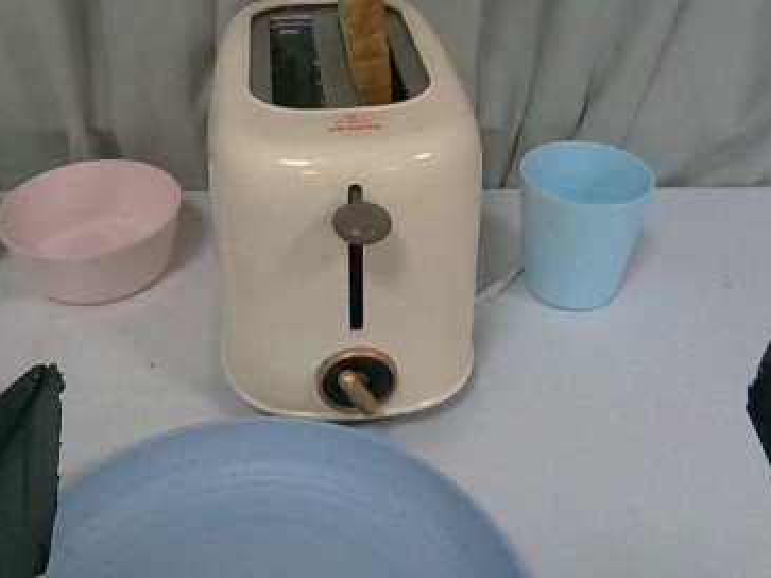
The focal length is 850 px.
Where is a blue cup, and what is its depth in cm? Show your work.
Location: (589, 239)
Edges: (587, 143), (587, 309)
Span in pixels = 309 - 143 = 166 px
Actual span ~ 10.2 cm
Distance from the camera = focal length * actual span / span in pixels = 850 * 10.2 / 166 = 52.2 cm
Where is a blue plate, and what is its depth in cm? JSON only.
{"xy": [253, 547], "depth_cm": 36.9}
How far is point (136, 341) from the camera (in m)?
0.50
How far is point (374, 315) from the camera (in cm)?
39.1
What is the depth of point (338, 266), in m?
0.38
